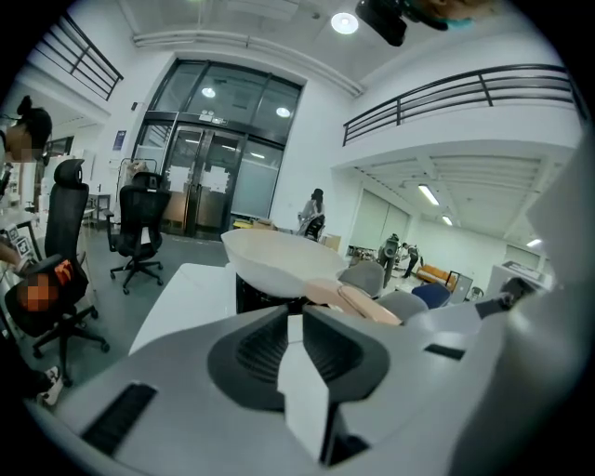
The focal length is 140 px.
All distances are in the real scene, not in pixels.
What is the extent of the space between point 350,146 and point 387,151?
976 mm

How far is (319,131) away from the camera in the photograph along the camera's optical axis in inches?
108.82

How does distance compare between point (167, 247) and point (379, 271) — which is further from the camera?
point (167, 247)

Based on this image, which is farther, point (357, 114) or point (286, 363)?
point (357, 114)

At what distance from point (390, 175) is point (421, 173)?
0.823m

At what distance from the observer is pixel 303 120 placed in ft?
8.506

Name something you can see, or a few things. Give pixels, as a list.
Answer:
- pan [280,256]

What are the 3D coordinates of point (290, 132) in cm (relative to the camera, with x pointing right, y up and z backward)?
(-12.7, 232.1, -268.7)

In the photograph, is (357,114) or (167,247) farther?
(357,114)

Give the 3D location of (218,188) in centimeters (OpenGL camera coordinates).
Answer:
(-164.2, 103.8, -267.6)

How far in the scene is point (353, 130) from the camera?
8.616 ft

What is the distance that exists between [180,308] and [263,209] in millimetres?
3008

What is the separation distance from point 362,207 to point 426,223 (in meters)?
3.370

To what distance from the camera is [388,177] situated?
2984 millimetres

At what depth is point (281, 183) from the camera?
2.818 m

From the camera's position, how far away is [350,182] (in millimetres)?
3323

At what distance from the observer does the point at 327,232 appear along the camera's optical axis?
3464 millimetres

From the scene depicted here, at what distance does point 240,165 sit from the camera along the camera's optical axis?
8.853ft
